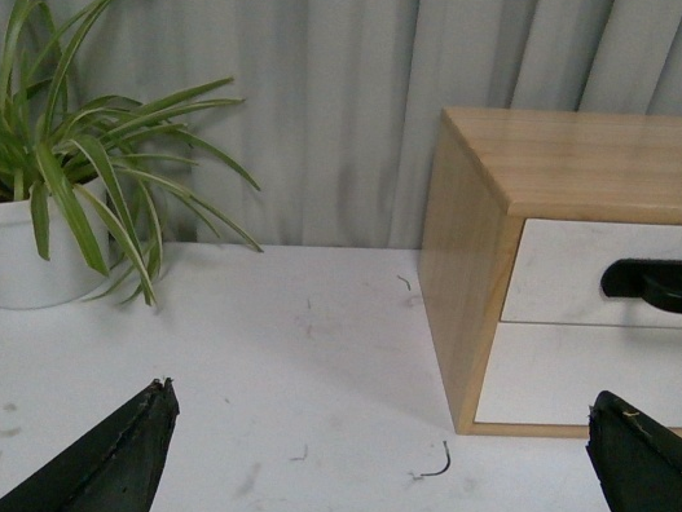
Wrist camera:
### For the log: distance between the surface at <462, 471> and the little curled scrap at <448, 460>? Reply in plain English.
Best guess: 1.3 cm.

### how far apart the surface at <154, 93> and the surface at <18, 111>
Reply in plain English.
That's roughly 14.6 cm.

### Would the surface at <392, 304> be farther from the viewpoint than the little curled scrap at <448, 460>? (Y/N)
Y

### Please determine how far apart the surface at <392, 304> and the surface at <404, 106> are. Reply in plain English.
I'd say 23.1 cm.

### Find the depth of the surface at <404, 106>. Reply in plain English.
Maybe 61.0 cm.

